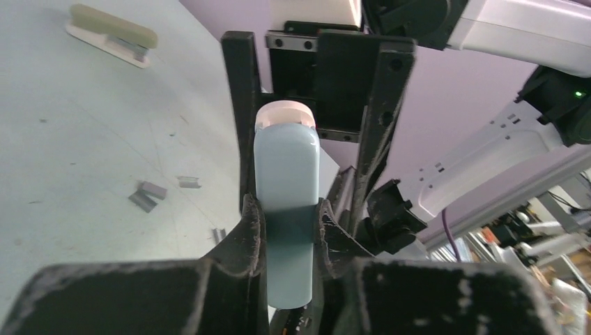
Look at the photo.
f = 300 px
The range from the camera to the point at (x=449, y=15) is 245 mm.
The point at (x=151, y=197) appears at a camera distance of 332 mm.
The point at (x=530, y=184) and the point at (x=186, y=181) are 704 mm apart.
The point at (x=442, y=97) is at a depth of 678 mm.
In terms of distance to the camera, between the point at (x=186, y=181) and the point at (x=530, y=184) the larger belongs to the point at (x=530, y=184).
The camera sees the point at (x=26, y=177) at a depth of 258 mm.
